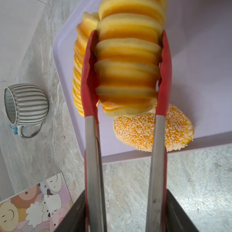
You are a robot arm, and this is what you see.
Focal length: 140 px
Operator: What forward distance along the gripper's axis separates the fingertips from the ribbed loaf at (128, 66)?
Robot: The ribbed loaf at (128, 66): 0.043 metres.
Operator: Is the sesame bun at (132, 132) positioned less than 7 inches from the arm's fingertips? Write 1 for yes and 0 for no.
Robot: 1
